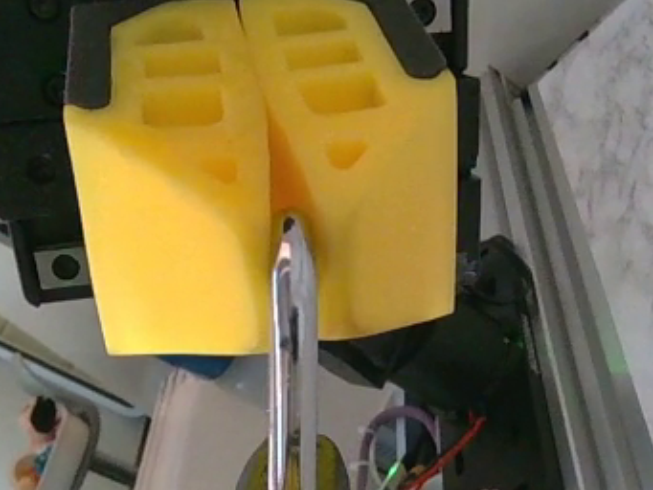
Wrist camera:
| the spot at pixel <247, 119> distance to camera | 0.092 m |
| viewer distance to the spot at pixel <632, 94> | 0.482 m |
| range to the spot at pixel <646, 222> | 0.412 m |
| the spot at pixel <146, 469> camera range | 0.887 m |
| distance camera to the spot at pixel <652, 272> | 0.388 m |
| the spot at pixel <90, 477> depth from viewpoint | 2.278 m |
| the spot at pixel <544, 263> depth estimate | 0.471 m |
